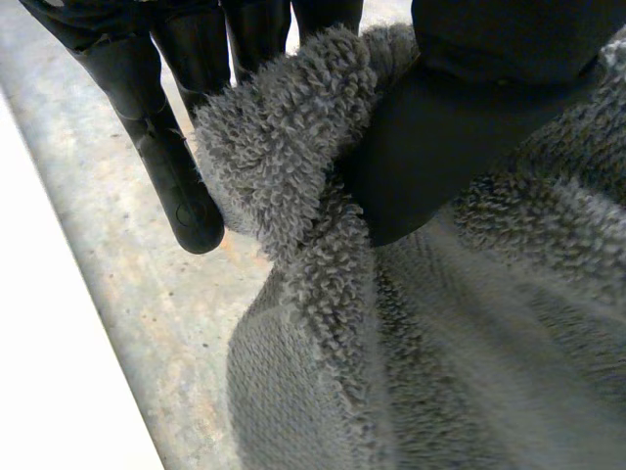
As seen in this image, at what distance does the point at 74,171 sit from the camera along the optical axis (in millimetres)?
640

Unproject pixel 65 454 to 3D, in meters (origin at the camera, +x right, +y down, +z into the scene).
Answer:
(-0.328, 0.285, 0.501)

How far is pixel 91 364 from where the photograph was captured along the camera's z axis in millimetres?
550

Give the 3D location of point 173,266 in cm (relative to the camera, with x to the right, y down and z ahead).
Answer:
(-21.3, 4.3, 58.1)

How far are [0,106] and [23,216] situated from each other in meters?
0.226

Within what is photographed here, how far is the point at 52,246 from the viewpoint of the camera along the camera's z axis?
60.3cm

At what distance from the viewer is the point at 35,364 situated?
53.5 cm

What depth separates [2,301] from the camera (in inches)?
21.80

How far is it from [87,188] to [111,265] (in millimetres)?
143

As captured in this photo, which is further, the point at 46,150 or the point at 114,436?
the point at 46,150

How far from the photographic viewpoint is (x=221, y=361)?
0.541 meters

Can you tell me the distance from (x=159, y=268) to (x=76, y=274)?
0.137 m

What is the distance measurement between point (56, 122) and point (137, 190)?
213 millimetres

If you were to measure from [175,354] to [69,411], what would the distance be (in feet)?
0.508

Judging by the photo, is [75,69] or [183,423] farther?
[75,69]

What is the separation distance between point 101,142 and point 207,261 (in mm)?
290

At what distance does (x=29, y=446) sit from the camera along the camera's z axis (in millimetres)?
498

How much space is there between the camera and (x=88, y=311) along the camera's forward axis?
1.895ft

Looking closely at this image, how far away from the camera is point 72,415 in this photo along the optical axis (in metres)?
0.521

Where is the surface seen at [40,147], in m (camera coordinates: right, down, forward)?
(-0.474, -0.158, 0.659)
